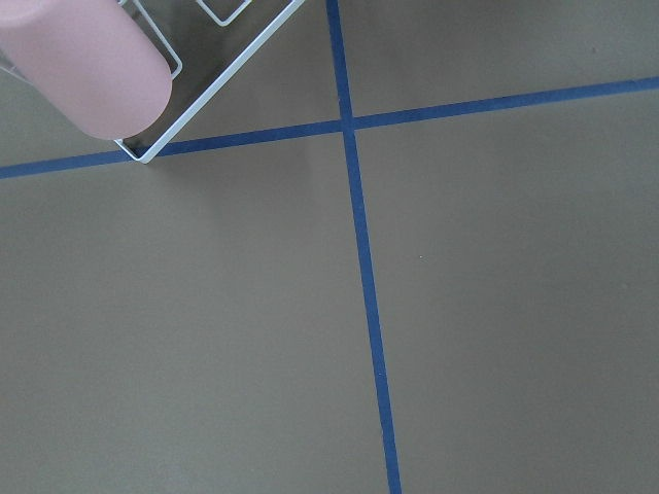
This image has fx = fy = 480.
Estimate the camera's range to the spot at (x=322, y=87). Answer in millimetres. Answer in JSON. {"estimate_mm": 390}
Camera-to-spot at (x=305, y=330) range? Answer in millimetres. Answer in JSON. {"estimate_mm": 392}
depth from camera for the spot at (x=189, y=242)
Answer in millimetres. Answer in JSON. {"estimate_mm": 393}
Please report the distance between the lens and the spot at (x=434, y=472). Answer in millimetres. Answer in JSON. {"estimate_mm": 390}
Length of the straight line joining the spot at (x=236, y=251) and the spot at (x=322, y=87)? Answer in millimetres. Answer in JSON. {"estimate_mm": 151}
